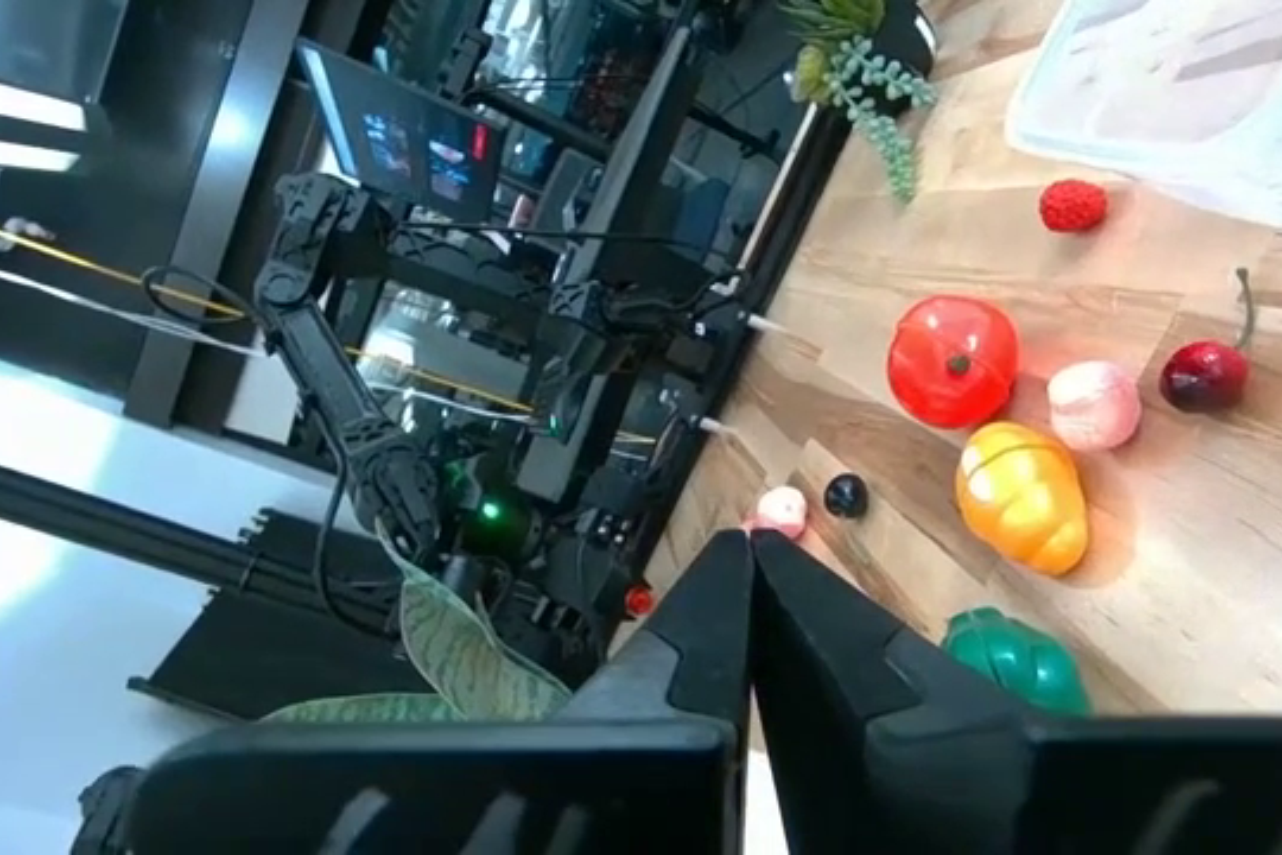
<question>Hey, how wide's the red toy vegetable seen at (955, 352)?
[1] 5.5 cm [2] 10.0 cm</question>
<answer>[1] 5.5 cm</answer>
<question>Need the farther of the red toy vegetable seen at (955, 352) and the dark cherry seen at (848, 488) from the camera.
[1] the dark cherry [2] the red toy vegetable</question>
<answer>[1] the dark cherry</answer>
